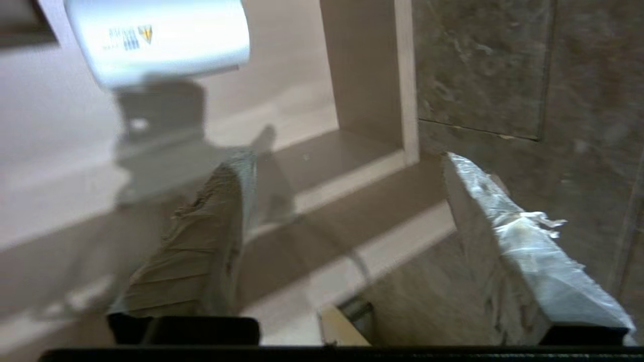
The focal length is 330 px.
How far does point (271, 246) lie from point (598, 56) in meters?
0.292

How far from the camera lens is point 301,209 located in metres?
0.282

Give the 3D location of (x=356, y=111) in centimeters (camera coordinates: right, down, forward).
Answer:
(3.5, -7.8, 35.7)

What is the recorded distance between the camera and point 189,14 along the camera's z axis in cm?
24.6

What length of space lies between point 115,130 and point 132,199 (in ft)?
0.217

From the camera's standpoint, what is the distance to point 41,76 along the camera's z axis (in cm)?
24.9

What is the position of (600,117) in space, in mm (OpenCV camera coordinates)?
(225, -53, 263)

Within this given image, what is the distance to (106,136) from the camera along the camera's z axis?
282 mm

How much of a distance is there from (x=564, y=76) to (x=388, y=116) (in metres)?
0.150

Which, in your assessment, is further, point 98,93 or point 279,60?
point 279,60

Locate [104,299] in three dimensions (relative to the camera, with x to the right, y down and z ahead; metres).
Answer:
(-0.157, 0.084, 0.231)

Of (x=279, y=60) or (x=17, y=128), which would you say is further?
(x=279, y=60)

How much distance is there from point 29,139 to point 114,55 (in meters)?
0.106

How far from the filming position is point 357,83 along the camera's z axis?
0.335 m

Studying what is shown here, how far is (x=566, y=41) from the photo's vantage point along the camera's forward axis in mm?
263

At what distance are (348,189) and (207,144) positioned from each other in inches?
5.91

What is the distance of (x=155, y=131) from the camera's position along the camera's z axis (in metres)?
0.301

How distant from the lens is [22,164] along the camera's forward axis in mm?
259

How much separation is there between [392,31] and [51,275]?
0.329 meters

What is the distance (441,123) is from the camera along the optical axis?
1.350ft

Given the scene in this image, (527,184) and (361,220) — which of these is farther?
(527,184)
